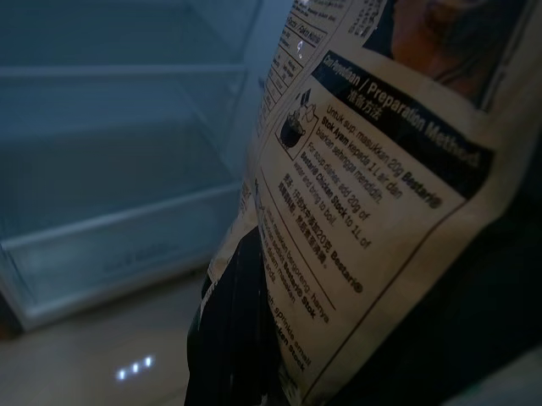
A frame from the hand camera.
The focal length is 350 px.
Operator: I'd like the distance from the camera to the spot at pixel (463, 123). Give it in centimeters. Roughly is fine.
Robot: About 7 cm.
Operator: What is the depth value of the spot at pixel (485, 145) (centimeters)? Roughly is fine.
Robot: About 6 cm.
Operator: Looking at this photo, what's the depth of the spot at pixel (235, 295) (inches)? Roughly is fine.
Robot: About 3 in.
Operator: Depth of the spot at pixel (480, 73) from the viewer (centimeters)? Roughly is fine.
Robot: About 7 cm.
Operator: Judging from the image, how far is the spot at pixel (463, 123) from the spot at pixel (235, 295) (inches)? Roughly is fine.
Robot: About 2 in.
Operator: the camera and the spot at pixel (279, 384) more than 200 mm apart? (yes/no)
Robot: No.
